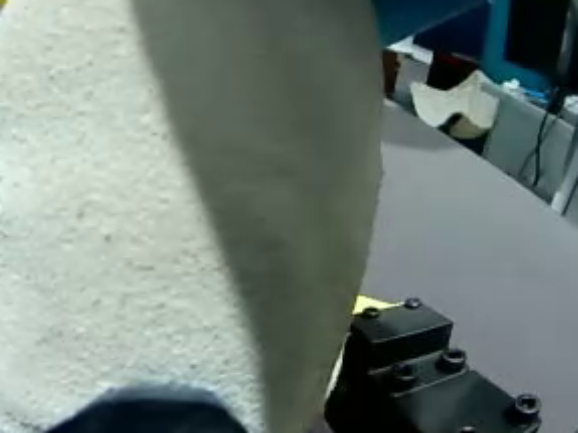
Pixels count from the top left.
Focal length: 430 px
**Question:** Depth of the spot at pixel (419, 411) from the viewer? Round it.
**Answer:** Looking through the camera, the spot at pixel (419, 411) is about 6 cm away.

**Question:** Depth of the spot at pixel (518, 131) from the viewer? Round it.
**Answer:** Looking through the camera, the spot at pixel (518, 131) is about 106 cm away.

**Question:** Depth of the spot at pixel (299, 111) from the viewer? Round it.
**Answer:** Looking through the camera, the spot at pixel (299, 111) is about 5 cm away.

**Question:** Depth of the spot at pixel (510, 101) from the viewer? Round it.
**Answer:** Looking through the camera, the spot at pixel (510, 101) is about 107 cm away.

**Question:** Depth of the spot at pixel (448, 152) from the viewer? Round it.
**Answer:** Looking through the camera, the spot at pixel (448, 152) is about 39 cm away.

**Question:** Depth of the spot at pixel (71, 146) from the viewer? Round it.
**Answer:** Looking through the camera, the spot at pixel (71, 146) is about 4 cm away.

